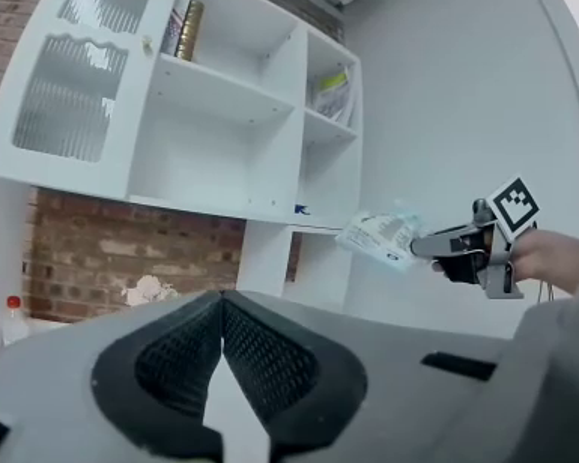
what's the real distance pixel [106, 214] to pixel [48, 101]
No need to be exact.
Roughly 416 millimetres in a straight line.

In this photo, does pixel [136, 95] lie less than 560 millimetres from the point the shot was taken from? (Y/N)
Y.

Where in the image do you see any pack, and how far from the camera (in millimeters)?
[385, 238], 373 millimetres

